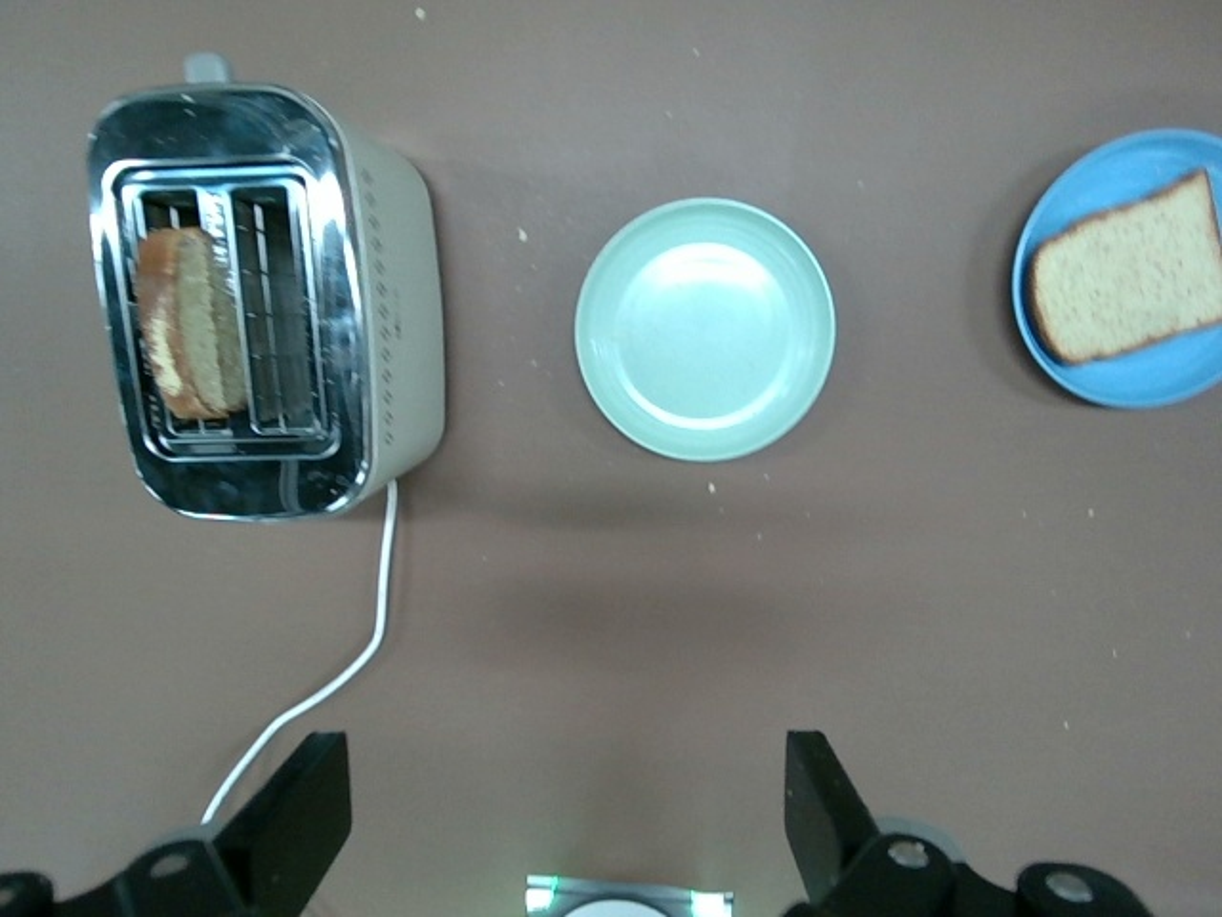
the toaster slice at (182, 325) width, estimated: 2.1 inches
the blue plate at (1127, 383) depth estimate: 22.5 inches
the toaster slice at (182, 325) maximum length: 4.0 inches
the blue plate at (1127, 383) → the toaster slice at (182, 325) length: 25.7 inches
